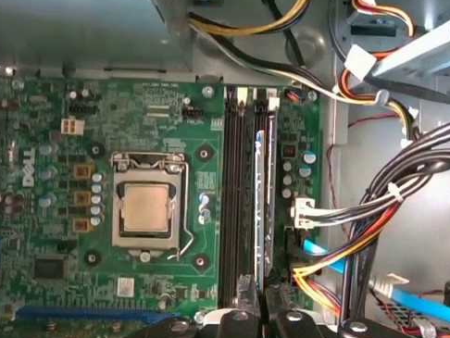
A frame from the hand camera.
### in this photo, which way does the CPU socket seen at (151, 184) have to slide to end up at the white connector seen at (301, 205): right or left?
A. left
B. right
B

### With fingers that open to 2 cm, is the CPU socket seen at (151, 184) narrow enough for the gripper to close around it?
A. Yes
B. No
B

